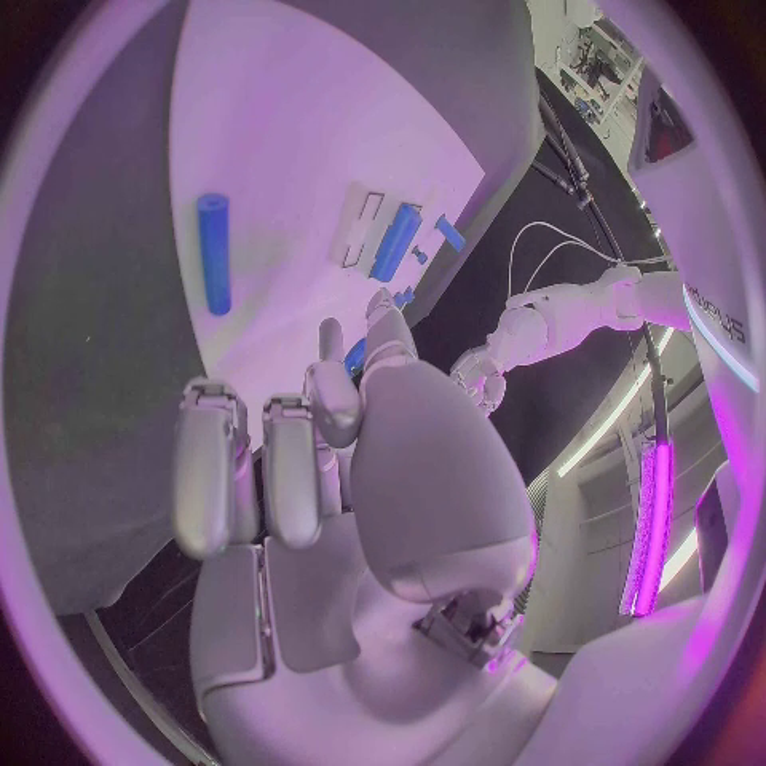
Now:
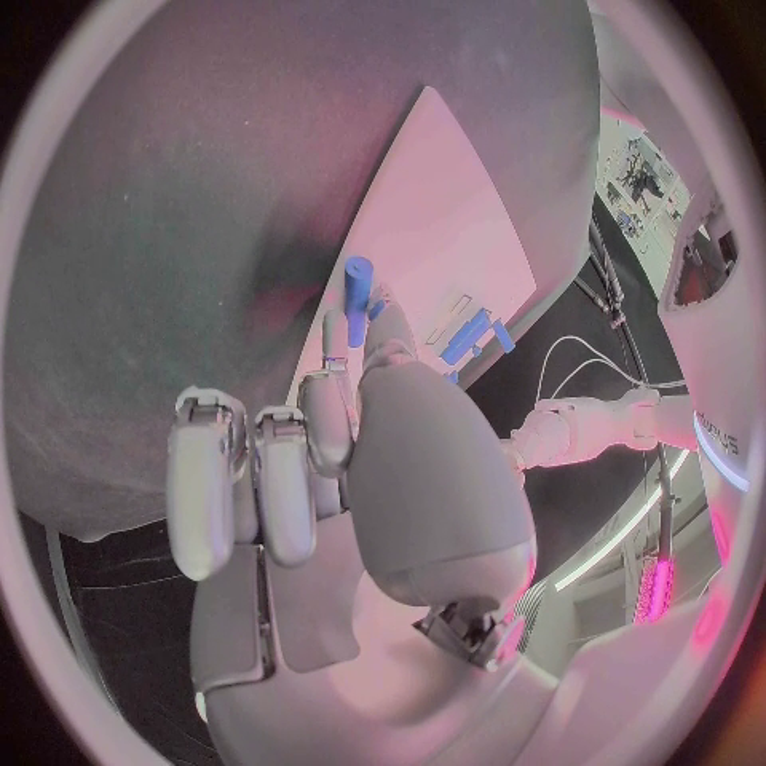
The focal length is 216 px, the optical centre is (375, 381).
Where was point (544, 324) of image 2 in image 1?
[505, 216]
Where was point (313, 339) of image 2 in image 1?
[198, 319]
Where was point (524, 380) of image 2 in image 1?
[492, 278]
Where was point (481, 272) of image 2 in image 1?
[392, 161]
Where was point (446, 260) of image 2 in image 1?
[328, 160]
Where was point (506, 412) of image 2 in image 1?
[479, 314]
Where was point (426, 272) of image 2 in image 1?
[304, 183]
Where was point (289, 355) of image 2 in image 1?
[184, 346]
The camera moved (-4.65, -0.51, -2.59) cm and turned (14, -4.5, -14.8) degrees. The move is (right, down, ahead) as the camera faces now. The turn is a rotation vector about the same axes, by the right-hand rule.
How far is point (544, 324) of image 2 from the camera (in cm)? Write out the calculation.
Match in image 1: (505, 216)
Lens distortion: too large to triangulate
Estimated depth ≈ 60.5 cm
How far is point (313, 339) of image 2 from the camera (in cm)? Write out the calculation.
Match in image 1: (198, 319)
Lens distortion: too large to triangulate
Estimated depth ≈ 14.0 cm
